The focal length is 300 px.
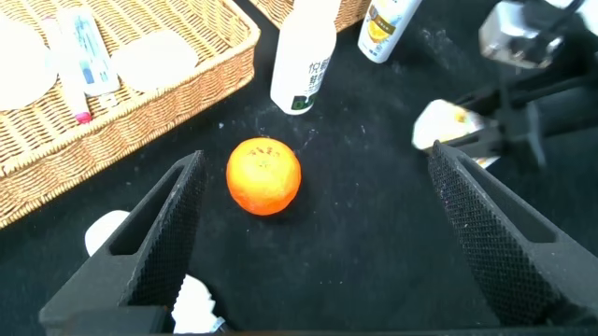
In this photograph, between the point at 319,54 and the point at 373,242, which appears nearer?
the point at 319,54

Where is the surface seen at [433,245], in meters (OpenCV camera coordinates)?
(0.156, 0.089, 0.335)

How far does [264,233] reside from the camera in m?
0.31

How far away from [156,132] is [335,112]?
0.22 meters

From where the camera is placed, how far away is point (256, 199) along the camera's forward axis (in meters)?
0.27

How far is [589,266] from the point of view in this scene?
69 millimetres

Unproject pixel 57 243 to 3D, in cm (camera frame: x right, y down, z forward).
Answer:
(-21.6, 7.0, 27.4)

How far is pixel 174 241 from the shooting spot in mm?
90

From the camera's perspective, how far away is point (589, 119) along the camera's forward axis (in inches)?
9.57

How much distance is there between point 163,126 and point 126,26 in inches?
6.57

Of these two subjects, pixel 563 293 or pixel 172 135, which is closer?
pixel 563 293

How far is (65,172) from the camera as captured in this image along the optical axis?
278mm

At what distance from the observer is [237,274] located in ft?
0.95

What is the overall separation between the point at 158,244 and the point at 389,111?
384mm

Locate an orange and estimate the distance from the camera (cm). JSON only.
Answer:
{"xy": [264, 175], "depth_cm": 26.6}

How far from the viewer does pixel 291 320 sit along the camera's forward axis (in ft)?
0.91

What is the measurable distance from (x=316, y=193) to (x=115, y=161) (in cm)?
21.8
